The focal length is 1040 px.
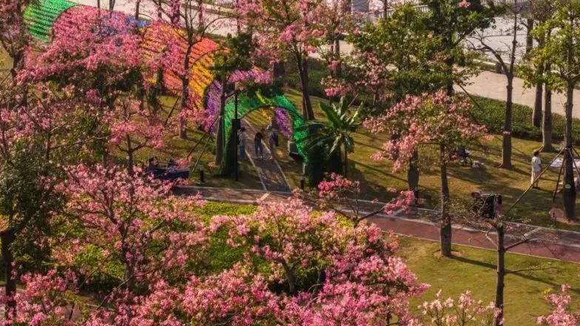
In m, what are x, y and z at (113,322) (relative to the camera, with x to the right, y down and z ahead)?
(-4.57, 4.15, 26.96)

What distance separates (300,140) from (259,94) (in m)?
3.20

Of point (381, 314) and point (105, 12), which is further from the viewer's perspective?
point (105, 12)

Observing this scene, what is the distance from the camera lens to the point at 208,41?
174ft

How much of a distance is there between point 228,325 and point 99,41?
25.9 metres

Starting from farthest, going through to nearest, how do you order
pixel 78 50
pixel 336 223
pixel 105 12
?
pixel 105 12, pixel 78 50, pixel 336 223

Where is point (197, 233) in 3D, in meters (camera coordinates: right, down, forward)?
(-2.62, 1.99, 29.56)

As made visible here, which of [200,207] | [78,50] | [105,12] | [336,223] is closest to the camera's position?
[336,223]

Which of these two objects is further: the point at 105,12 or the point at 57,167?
the point at 105,12

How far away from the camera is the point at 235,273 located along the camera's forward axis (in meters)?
25.8

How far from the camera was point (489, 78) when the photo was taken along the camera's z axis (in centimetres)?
6599

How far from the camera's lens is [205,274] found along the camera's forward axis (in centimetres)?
2871

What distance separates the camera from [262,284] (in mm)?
25320

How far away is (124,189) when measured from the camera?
29.4 m

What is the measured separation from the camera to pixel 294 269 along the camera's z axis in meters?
32.2

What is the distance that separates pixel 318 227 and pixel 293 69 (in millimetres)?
34079

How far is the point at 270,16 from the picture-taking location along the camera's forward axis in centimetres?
4925

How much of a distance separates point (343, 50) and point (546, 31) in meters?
26.8

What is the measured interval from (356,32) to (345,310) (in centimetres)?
2640

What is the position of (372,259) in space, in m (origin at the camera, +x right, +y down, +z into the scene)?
(2.11, 2.47, 26.74)

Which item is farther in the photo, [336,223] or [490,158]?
[490,158]

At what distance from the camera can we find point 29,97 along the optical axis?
39.9 metres

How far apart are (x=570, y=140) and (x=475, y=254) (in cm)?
672
